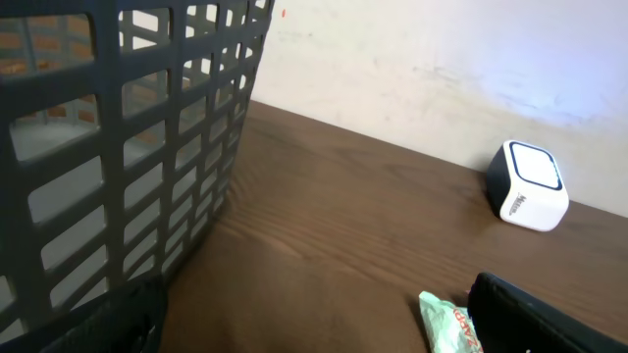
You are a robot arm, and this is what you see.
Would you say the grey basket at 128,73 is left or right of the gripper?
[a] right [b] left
b
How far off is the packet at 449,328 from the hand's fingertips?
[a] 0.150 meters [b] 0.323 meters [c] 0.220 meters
c
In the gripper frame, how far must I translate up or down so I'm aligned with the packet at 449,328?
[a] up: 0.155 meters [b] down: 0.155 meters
b
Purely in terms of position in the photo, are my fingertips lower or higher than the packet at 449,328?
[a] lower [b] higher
b
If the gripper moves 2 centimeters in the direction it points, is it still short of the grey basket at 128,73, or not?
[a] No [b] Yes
b
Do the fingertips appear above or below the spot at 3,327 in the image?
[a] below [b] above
b
